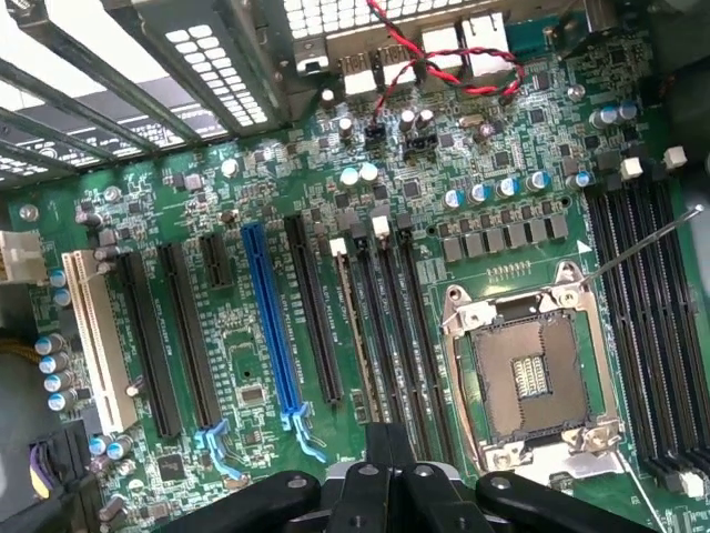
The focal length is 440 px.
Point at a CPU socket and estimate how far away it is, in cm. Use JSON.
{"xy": [526, 371], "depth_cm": 21.5}
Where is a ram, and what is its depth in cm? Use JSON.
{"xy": [357, 333], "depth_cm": 21.1}
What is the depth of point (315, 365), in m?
0.21
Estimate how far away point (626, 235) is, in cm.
20.7
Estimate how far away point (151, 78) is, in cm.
14.2
